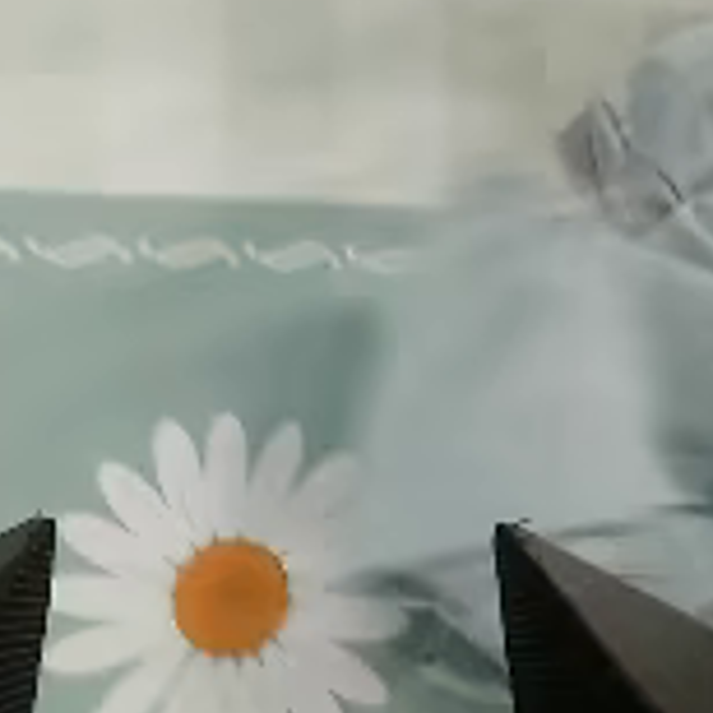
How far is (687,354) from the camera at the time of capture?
1.328ft

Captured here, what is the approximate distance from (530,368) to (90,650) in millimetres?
172

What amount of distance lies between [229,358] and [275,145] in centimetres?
7.2

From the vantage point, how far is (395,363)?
37.0 cm

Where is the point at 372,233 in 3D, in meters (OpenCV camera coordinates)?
(0.005, -0.041, 0.372)

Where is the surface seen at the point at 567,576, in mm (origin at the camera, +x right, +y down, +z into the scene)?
(19, 20, 103)

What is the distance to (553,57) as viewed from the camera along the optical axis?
40.1 cm

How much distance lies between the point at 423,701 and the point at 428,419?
93 mm

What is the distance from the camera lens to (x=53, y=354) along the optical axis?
0.335 metres

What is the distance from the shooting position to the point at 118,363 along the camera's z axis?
341 mm

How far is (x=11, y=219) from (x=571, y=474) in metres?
0.203

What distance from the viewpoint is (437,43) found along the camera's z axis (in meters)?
0.387

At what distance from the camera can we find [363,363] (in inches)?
14.41

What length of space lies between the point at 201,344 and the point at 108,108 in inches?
3.15

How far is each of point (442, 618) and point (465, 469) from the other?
1.95 inches

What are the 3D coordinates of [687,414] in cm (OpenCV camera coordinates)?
(11.7, 2.1, 40.3)

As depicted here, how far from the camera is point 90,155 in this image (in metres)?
0.345

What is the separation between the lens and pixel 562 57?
1.319ft
